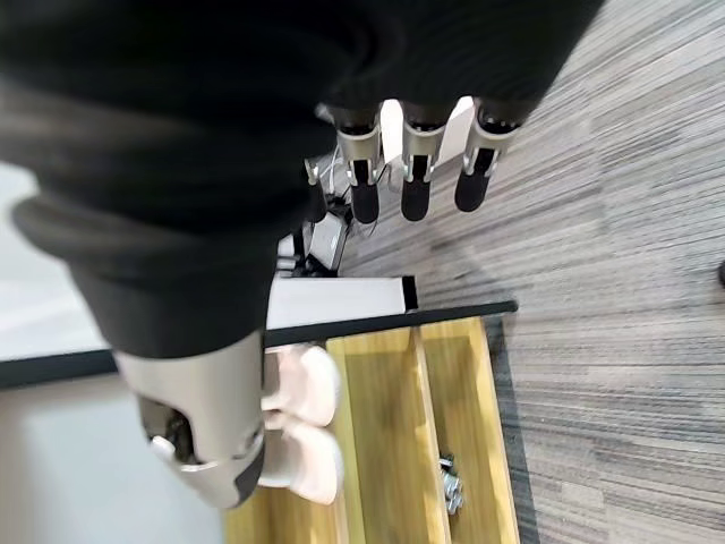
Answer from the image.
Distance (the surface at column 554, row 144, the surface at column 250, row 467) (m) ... 0.758
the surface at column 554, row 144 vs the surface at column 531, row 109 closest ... surface at column 531, row 109
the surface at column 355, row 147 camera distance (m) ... 0.137
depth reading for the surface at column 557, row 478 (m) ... 0.654
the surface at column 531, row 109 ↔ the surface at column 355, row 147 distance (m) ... 0.062
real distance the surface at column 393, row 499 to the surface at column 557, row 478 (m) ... 0.320
